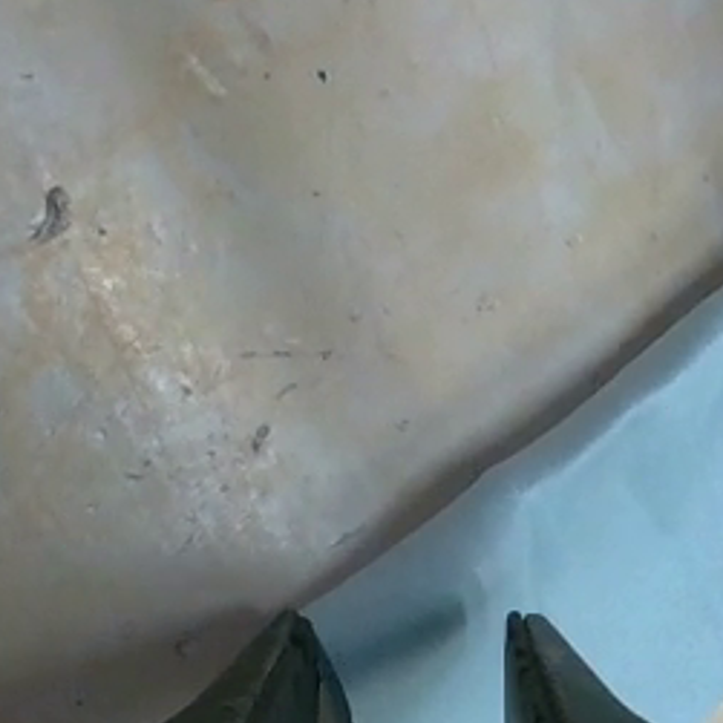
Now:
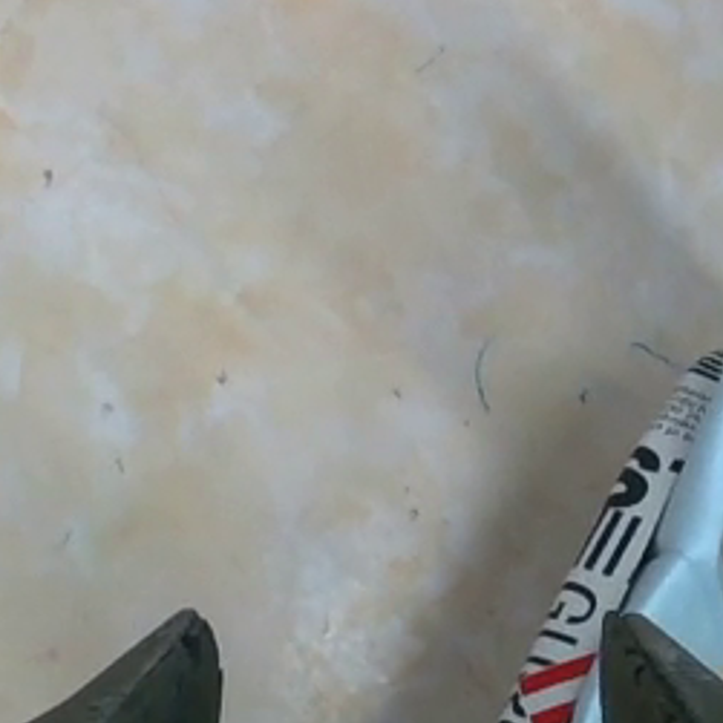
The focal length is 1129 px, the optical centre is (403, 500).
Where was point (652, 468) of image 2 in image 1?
moved
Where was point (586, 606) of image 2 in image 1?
moved
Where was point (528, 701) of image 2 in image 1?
moved
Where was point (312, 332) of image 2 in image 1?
out of view
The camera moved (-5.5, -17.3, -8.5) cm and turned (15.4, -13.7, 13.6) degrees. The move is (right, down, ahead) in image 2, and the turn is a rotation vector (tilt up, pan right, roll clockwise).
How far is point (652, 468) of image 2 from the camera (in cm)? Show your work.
Match in image 1: it moved, so can't triangulate
Depth by eye: about 22.3 cm
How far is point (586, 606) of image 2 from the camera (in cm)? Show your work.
Match in image 1: it moved, so can't triangulate
Depth by eye: about 21.1 cm
